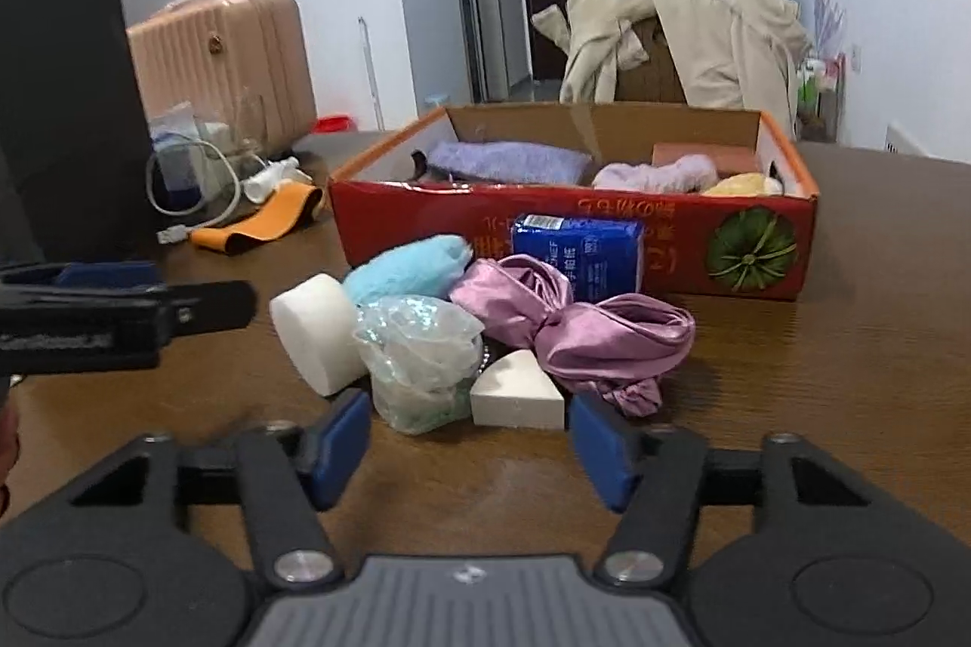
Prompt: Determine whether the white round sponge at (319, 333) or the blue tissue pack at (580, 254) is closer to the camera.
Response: the white round sponge

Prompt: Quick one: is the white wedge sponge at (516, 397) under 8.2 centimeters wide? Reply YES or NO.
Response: YES

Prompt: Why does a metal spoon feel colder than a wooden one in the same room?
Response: Metal conducts heat away from your hand faster than wood does.

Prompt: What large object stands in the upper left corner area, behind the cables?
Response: A ribbed suitcase

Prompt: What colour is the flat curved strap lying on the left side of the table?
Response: Orange

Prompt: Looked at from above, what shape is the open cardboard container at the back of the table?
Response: Rectangular

